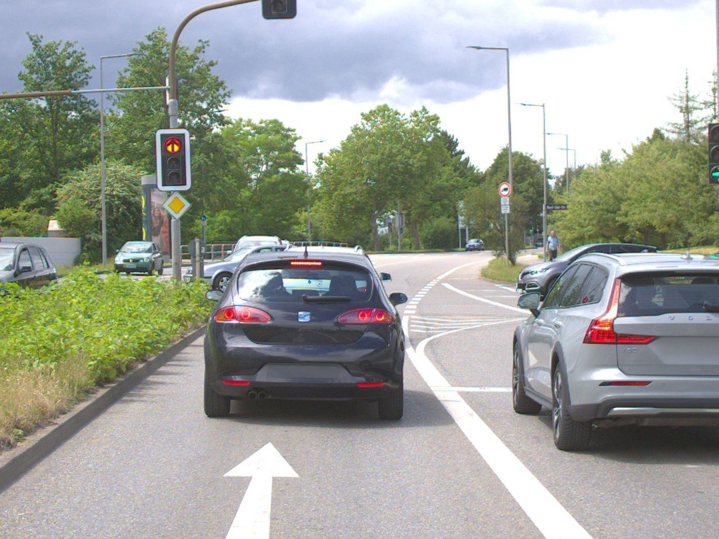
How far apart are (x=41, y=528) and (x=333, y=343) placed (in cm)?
525

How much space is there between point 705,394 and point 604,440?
0.98 meters

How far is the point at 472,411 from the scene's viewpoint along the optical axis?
16.6 metres

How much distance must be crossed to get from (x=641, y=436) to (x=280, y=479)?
110 inches

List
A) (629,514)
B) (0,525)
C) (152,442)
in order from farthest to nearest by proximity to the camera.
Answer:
(152,442) > (629,514) > (0,525)

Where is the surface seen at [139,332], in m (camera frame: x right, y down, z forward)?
(-2.48, 0.71, 19.93)

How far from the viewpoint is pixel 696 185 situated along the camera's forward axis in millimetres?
70128

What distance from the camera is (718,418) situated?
12.0 metres

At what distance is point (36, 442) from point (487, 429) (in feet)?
14.3

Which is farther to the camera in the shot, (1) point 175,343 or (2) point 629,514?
(1) point 175,343

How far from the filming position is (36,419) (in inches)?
504

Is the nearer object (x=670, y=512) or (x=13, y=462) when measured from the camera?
(x=670, y=512)

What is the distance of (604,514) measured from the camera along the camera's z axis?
10.4 meters

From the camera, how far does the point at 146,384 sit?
18.3m

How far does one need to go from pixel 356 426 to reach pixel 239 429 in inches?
39.6

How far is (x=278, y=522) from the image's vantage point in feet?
32.6

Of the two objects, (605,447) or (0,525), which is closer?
(0,525)

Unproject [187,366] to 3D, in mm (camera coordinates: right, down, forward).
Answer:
(-2125, 1188, 21777)

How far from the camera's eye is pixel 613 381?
12.2 m

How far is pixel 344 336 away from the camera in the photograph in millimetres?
14520

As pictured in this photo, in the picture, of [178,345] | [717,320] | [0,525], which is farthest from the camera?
[178,345]

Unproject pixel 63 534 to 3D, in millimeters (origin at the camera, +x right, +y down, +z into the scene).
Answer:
(-1567, 1395, 9328)

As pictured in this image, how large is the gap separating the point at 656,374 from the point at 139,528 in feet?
13.7
